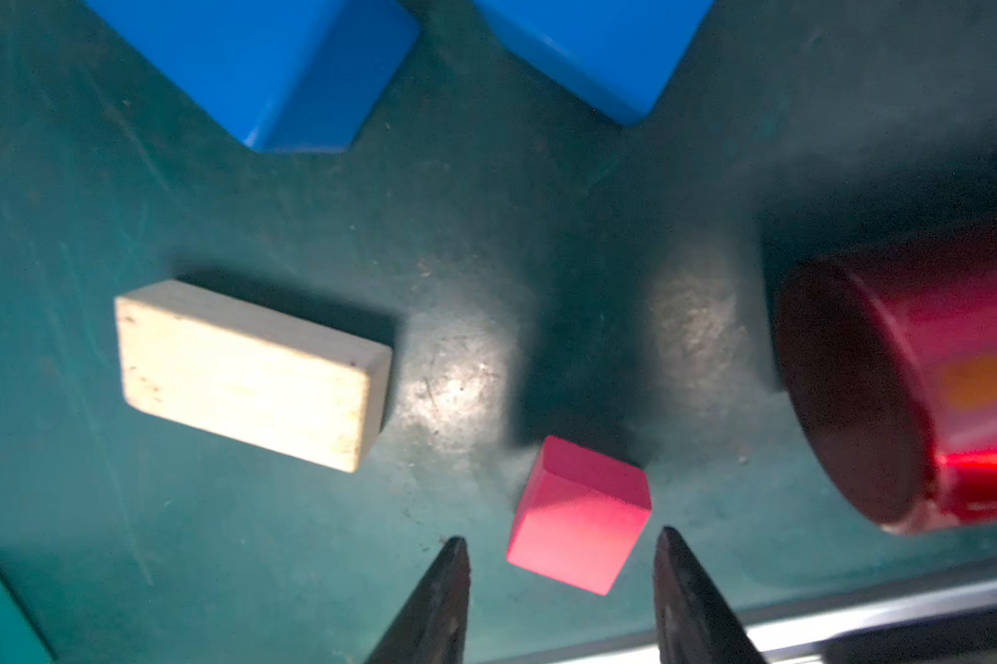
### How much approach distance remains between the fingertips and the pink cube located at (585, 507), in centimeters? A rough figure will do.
1

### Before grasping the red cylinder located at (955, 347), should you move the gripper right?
Yes

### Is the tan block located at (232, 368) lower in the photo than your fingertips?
No

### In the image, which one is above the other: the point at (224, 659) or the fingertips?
The fingertips

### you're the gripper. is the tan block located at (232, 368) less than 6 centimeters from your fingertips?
No

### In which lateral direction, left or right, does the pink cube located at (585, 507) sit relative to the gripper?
right

